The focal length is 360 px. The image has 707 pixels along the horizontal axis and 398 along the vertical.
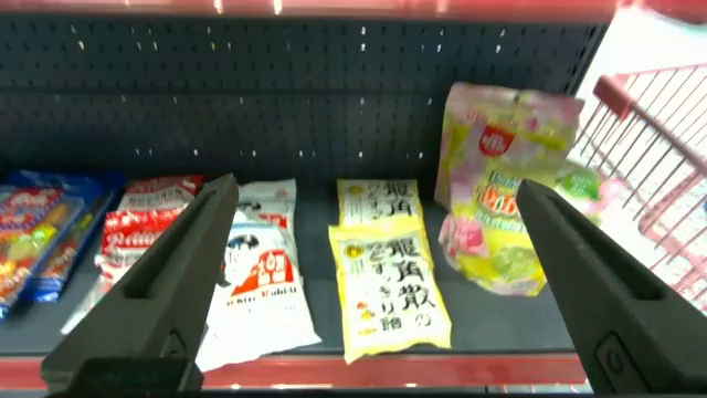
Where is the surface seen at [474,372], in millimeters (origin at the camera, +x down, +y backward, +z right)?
(193, -420, 143)

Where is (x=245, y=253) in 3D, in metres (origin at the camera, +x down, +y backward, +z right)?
(0.058, -0.433, -0.125)

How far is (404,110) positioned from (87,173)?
506 mm

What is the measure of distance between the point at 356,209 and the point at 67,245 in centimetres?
39.9

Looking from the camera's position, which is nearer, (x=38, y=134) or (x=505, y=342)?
(x=505, y=342)

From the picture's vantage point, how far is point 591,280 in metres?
0.09

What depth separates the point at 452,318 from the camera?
44.4cm

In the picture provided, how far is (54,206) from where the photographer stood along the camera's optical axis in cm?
52.4

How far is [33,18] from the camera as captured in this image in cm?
43.0

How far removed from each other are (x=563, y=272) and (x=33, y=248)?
60.6cm

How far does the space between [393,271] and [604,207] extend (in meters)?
0.23

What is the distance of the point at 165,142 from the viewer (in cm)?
54.3

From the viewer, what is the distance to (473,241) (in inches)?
17.59

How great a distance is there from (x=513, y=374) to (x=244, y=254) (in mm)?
344

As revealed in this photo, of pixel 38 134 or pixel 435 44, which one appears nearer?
pixel 435 44

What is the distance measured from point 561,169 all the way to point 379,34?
256mm

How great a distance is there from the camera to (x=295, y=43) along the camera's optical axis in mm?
444

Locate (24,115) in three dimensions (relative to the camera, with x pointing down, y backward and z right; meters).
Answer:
(-0.127, -0.517, -0.463)

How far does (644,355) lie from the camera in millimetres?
72

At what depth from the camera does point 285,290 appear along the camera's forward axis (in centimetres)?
42.0
